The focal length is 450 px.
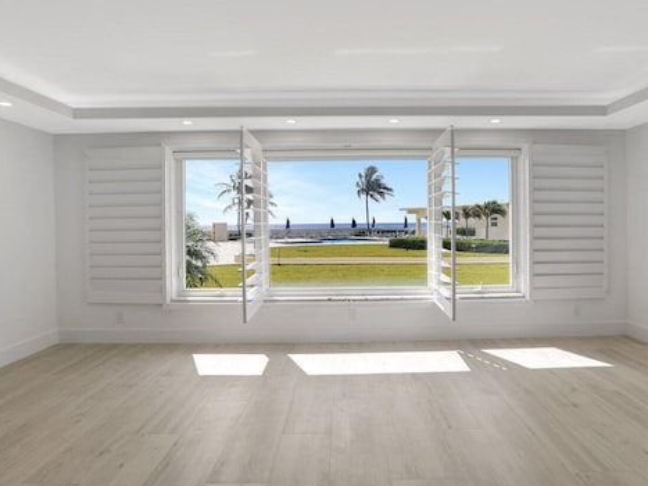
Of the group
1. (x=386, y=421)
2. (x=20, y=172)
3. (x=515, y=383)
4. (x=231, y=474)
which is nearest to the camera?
(x=231, y=474)

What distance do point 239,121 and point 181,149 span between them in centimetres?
90

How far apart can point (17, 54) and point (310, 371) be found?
9.96 ft

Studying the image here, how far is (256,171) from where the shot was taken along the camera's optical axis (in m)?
4.23

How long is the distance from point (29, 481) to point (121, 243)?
8.75ft

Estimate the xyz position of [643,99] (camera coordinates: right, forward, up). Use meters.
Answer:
(2.52, 3.41, 1.13)

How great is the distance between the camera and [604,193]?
4468mm

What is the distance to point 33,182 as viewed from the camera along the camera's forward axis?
4452mm

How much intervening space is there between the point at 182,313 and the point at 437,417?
2834 millimetres

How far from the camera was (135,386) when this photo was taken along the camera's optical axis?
3543 millimetres

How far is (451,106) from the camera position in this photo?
12.8ft

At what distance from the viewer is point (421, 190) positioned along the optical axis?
16.0 feet

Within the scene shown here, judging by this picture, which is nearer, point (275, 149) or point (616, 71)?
point (616, 71)

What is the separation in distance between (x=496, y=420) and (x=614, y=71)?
2614 mm

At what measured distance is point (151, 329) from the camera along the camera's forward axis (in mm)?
4708

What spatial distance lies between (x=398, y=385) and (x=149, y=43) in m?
2.86

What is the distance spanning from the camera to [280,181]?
16.2ft

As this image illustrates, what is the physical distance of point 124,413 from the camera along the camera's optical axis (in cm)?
307

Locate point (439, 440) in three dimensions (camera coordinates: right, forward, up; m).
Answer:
(0.65, 2.55, -1.10)

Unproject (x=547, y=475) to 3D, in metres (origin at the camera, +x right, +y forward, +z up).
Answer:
(1.08, 2.18, -1.12)

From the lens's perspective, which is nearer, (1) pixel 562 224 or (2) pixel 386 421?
(2) pixel 386 421

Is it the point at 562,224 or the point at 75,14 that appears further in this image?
the point at 562,224

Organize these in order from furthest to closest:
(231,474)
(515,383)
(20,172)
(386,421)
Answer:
1. (20,172)
2. (515,383)
3. (386,421)
4. (231,474)
